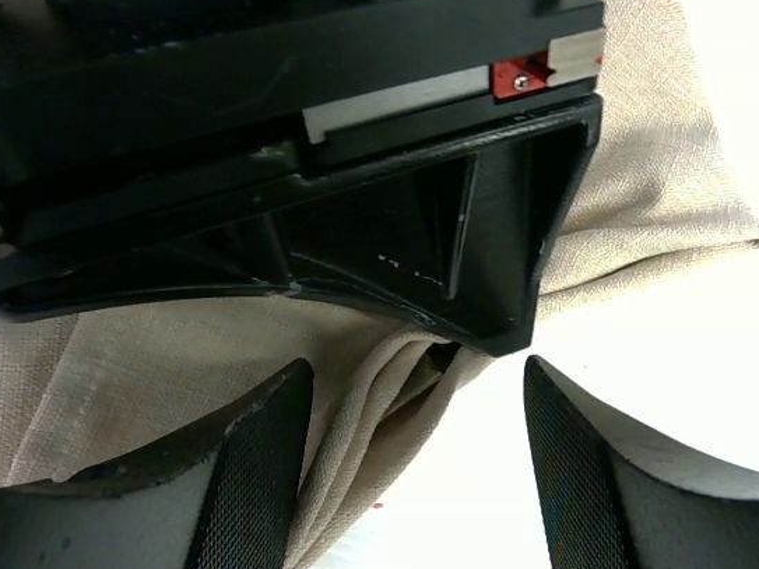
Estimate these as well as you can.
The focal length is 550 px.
the napkin at (132, 366) lateral position vs fingertips - left: 2.9 inches
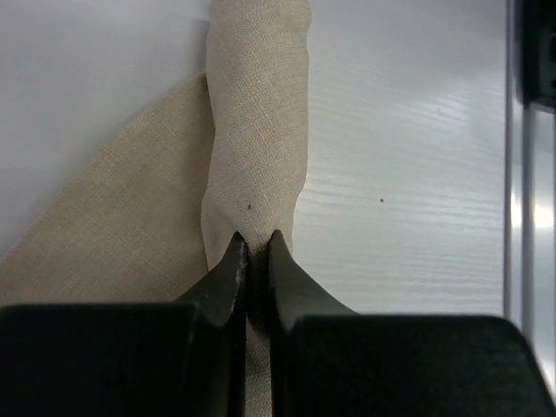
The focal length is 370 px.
the rail at (528, 248) lateral position vs fingertips - right: 6.8 inches
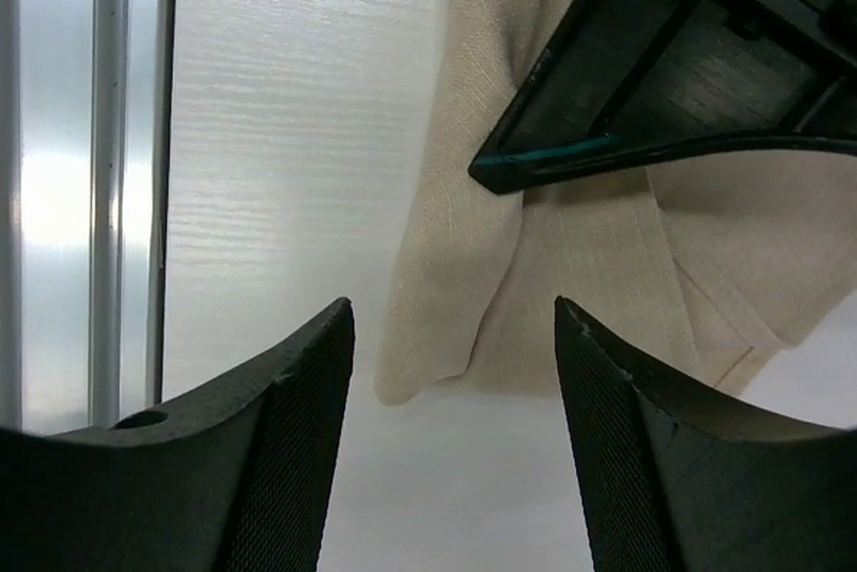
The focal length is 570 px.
the napkin at (576, 255) lateral position vs fingertips - right: 1.8 inches
